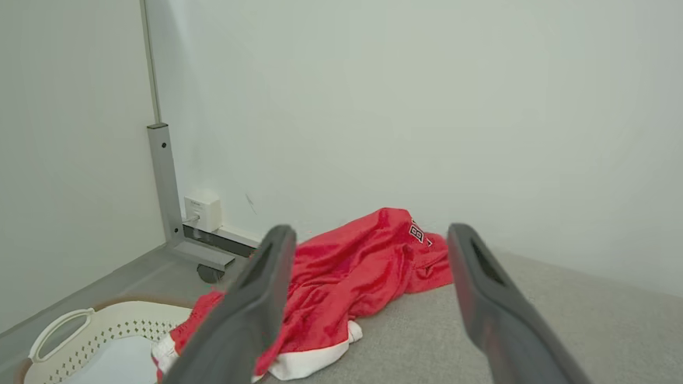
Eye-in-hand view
Question: Could you estimate how far pixel (x=296, y=361) is from the camera?
A. 28.6 centimeters B. 61.1 centimeters C. 130.6 centimeters
Answer: A. 28.6 centimeters

Question: Could you estimate how far pixel (x=165, y=70) is from the camera?
A. 51.9 centimeters B. 92.8 centimeters
Answer: B. 92.8 centimeters

Question: Could you estimate how far pixel (x=528, y=57) is from the camera?
A. 28.6 centimeters B. 126.2 centimeters C. 60.1 centimeters
Answer: C. 60.1 centimeters

Question: Could you estimate how far pixel (x=471, y=156) is from the camera?
A. 124.3 centimeters B. 38.9 centimeters C. 69.5 centimeters
Answer: C. 69.5 centimeters

Question: Could you estimate how far pixel (x=10, y=267) is from the camera?
A. 60.6 centimeters B. 183.9 centimeters C. 87.7 centimeters D. 127.0 centimeters
Answer: A. 60.6 centimeters

Question: Could you estimate how far pixel (x=594, y=143) is from the camera?
A. 60.2 centimeters B. 111.2 centimeters C. 32.6 centimeters
Answer: A. 60.2 centimeters

Question: Could you estimate how far pixel (x=484, y=301) is from the camera?
A. 7.5 centimeters B. 3.5 centimeters
Answer: A. 7.5 centimeters

Question: Distance of pixel (x=10, y=267) relative to pixel (x=471, y=156)?
A. 120.0 centimeters B. 77.5 centimeters
Answer: B. 77.5 centimeters

